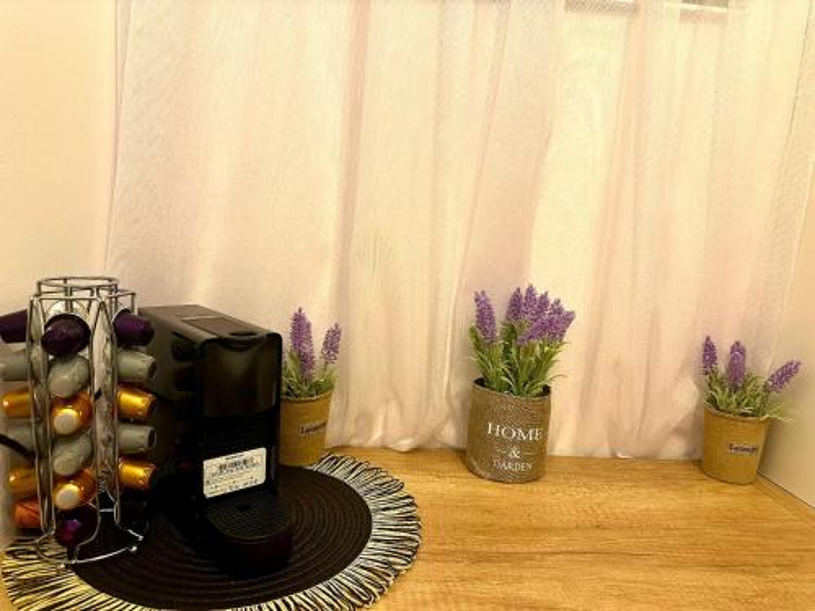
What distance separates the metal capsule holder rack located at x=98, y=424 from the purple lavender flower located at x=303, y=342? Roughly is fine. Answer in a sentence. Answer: The straight-line distance between the metal capsule holder rack located at x=98, y=424 and the purple lavender flower located at x=303, y=342 is 10 in.
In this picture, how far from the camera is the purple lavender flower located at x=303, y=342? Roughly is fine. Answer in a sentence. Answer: The camera's distance to the purple lavender flower located at x=303, y=342 comes out to 36 in.
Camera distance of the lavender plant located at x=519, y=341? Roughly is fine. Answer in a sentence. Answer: The camera's distance to the lavender plant located at x=519, y=341 comes out to 37 in.
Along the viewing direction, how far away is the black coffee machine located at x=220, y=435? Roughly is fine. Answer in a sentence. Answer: Looking through the camera, the black coffee machine located at x=220, y=435 is about 30 in away.
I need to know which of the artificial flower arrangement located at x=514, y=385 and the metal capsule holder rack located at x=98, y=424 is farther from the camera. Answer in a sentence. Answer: Out of the artificial flower arrangement located at x=514, y=385 and the metal capsule holder rack located at x=98, y=424, the one further from the camera is the artificial flower arrangement.
